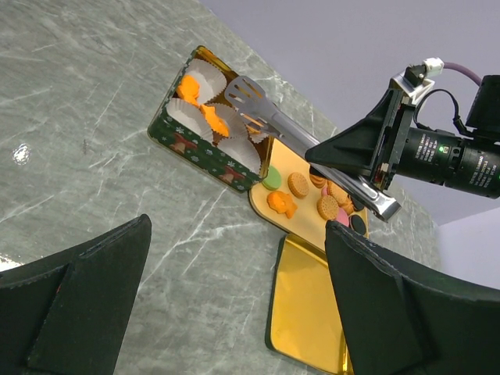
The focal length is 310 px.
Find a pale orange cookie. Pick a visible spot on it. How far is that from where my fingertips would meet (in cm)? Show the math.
Where the fingertips would meet: at (236, 225), depth ≈ 14.9 cm
Pale orange cookie: at (298, 183), depth ≈ 55.5 cm
Forward = object depth - fingertip depth = 55.5 - 14.9 = 40.6 cm
Right of the fingertips ≈ 9.5 cm
Down from the fingertips ≈ -2.9 cm
Total distance = √(forward² + right² + down²) = √(40.6² + 9.5² + (-2.9)²) = 41.8 cm
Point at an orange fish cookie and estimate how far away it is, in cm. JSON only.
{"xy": [280, 201], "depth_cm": 49.8}
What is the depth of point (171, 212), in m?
0.383
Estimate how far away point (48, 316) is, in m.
0.075
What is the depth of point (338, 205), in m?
0.601
